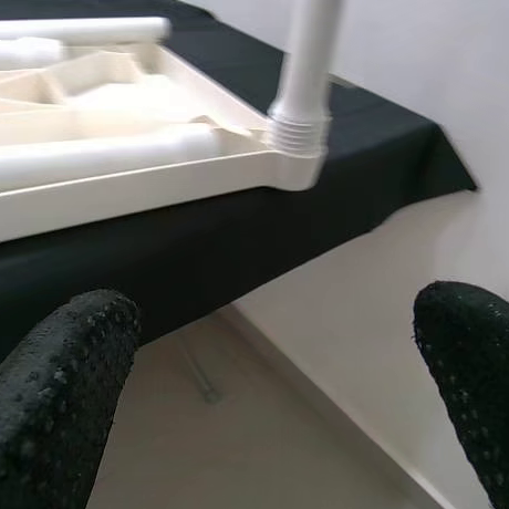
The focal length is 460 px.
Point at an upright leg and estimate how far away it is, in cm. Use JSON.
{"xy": [305, 78], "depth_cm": 37.5}
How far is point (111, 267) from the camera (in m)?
0.305
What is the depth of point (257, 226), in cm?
39.0
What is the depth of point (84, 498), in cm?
7.4
